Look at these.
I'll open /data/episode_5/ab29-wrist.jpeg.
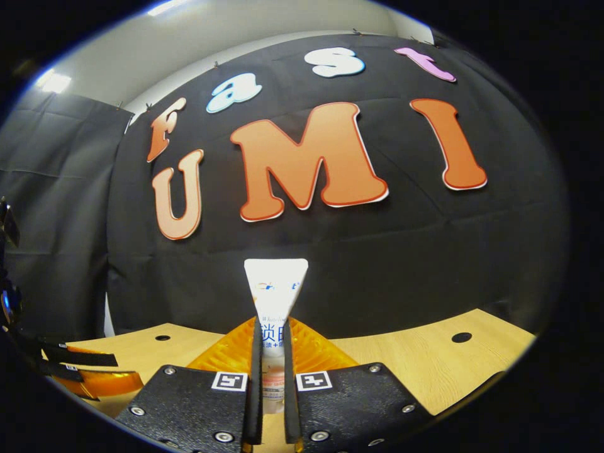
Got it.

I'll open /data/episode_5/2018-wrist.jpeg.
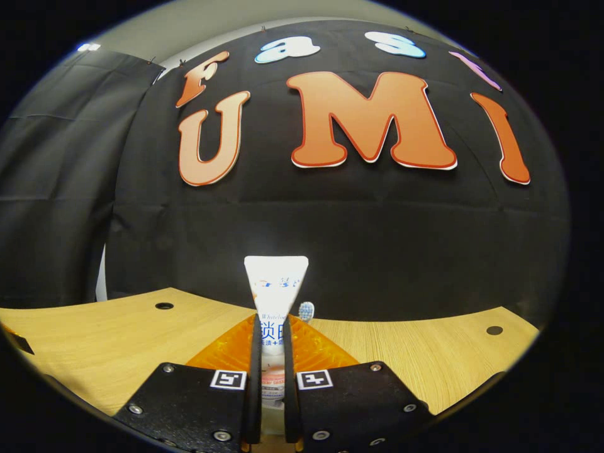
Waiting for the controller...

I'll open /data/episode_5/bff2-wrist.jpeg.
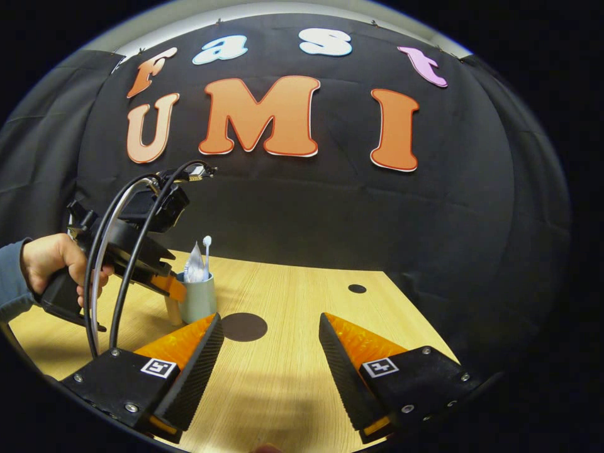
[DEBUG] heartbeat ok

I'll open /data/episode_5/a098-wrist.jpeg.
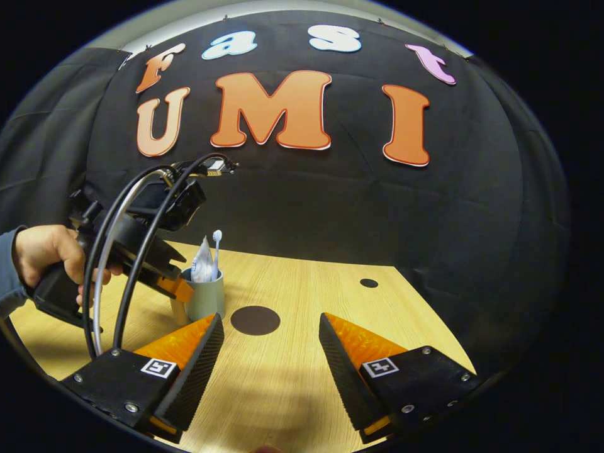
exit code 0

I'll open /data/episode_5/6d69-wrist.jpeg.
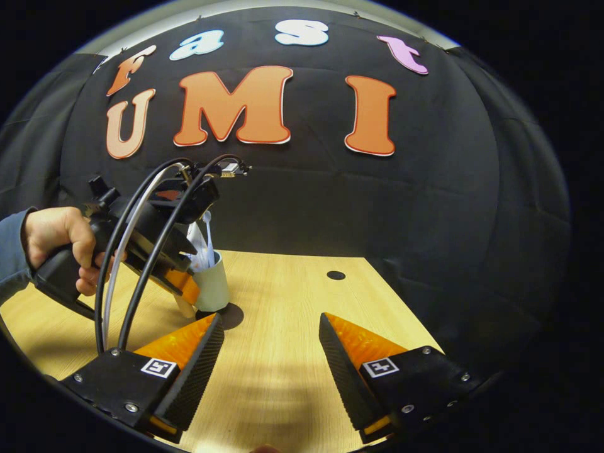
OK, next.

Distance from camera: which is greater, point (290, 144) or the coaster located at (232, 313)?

point (290, 144)

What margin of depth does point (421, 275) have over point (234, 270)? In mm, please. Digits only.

163

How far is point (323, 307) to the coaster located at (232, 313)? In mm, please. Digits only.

187

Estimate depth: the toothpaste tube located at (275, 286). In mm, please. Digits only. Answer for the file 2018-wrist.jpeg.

136

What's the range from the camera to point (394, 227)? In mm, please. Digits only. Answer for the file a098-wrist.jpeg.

622

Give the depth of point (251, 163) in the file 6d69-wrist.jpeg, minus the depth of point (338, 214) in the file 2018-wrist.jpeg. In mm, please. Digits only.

126

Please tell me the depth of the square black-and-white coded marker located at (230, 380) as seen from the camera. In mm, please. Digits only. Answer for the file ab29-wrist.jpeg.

54

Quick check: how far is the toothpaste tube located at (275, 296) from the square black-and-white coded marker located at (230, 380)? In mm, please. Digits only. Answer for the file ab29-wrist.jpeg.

84

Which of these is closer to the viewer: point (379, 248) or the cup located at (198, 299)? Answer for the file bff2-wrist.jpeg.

cup located at (198, 299)

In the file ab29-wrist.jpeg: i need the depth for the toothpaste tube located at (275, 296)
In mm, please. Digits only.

136

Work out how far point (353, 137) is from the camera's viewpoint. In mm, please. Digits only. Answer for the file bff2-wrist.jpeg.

536

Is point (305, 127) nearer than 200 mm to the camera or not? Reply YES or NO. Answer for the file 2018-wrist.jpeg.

NO

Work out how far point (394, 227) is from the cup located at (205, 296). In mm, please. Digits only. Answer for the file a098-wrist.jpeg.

583

